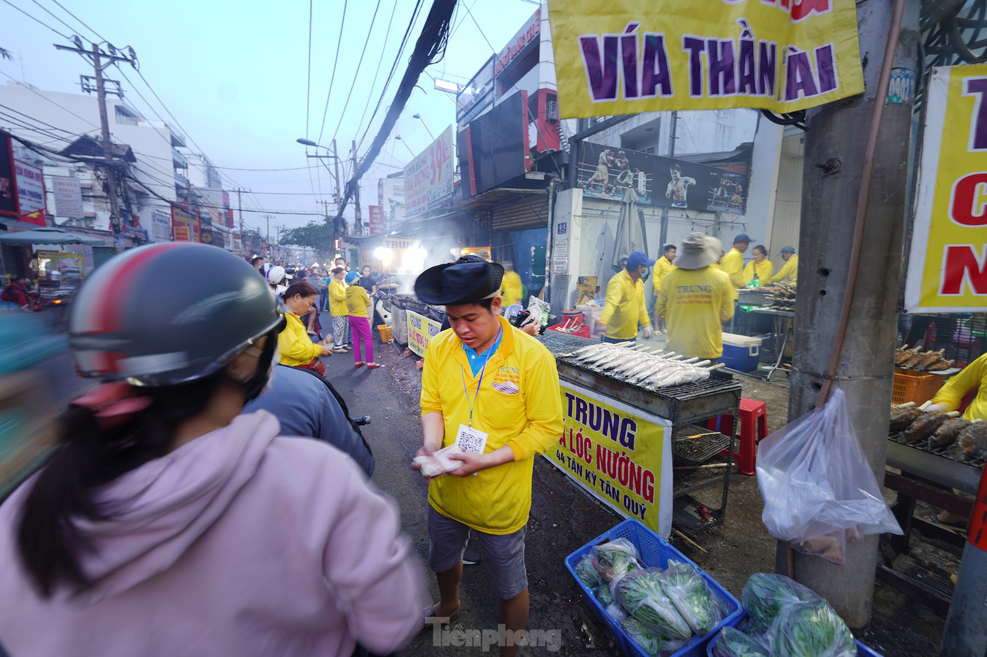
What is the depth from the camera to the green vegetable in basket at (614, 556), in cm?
263.9
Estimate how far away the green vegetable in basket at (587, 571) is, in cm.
267.4
